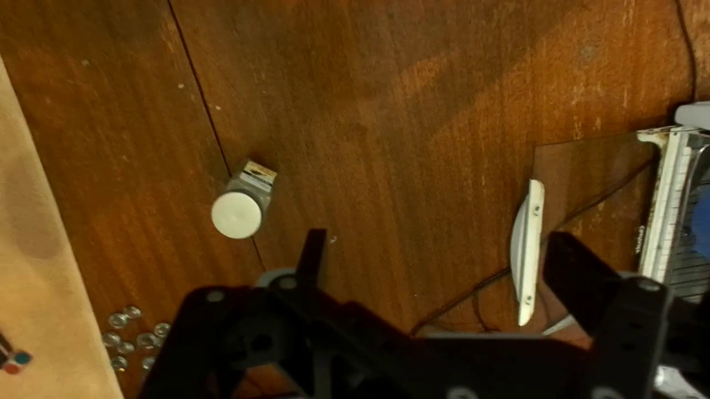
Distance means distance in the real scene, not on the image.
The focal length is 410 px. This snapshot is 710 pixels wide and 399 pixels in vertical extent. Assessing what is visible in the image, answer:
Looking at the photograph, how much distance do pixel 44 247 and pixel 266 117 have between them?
0.29m

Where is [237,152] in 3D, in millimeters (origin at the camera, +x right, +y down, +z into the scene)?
(-130, -52, 435)

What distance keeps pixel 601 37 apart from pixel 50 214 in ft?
2.03

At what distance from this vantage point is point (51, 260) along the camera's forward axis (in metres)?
0.46

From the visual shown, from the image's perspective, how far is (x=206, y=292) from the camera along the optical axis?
0.11 metres

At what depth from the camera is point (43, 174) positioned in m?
0.42

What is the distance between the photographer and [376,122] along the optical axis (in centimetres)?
44.0

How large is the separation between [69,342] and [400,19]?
1.761 ft

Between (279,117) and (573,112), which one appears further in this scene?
(573,112)

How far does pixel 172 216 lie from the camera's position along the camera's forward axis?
1.490ft

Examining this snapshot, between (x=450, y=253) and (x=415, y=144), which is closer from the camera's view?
(x=415, y=144)

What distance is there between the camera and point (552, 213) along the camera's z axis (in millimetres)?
503

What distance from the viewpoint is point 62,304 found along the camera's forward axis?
0.48 meters

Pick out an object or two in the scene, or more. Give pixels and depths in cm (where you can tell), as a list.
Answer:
- lowered glass door (588, 172)
- roasting rack (688, 277): 52.6 cm

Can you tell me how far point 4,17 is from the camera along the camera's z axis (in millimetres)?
371

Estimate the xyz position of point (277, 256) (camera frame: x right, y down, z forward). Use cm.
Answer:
(-9.6, 6.5, 48.2)

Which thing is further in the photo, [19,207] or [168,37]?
[19,207]

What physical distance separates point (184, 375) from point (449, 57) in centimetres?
41.2
